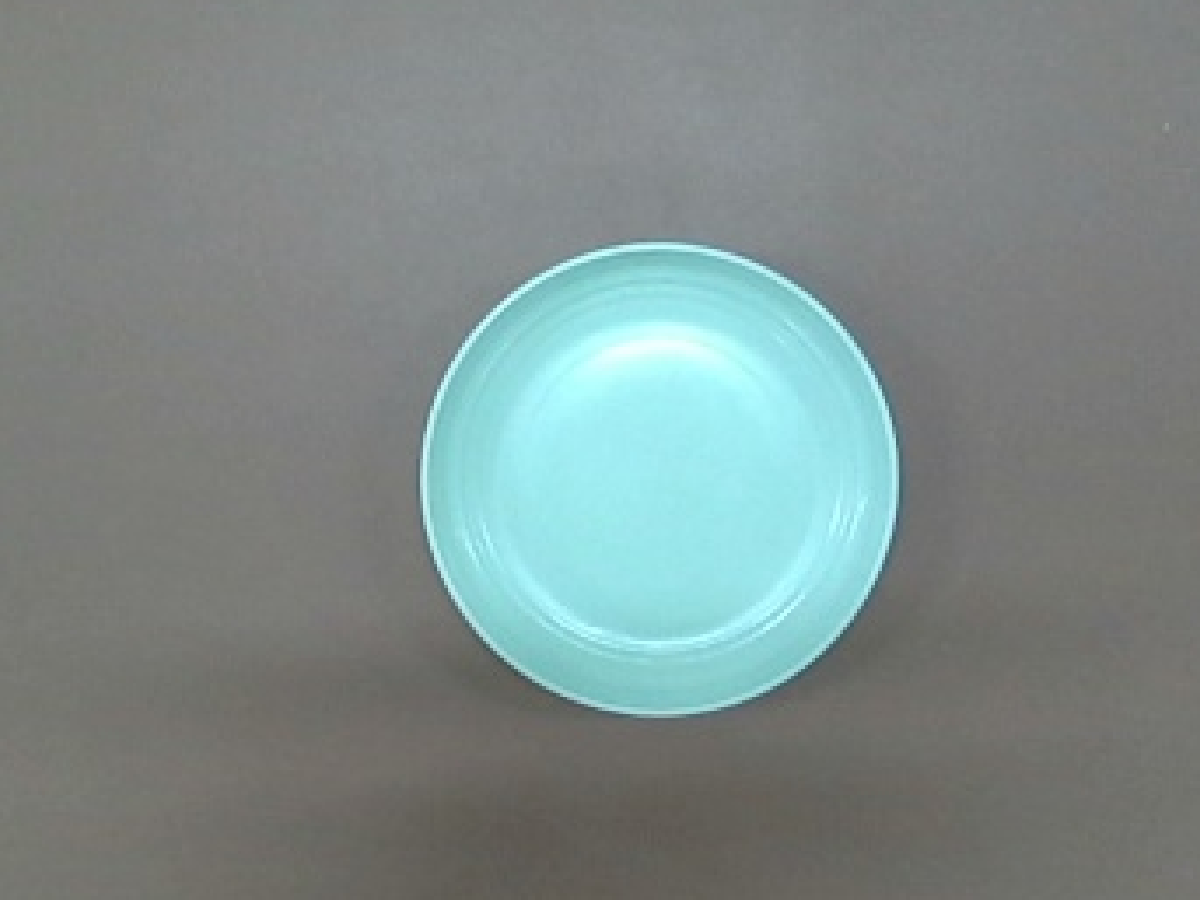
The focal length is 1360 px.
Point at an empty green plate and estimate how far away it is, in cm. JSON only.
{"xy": [662, 478], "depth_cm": 57.8}
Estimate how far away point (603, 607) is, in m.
0.582
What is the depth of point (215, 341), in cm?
58.4
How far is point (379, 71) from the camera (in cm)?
57.2
